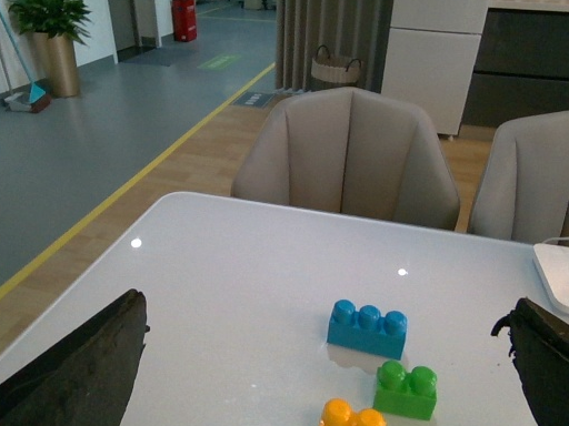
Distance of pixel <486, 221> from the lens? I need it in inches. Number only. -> 34.3
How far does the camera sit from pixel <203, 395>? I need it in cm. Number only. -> 50.8
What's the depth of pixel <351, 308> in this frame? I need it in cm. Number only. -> 55.0
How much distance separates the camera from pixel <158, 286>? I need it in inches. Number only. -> 26.5
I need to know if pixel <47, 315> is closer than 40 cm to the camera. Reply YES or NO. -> NO
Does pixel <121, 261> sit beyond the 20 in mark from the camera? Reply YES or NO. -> YES
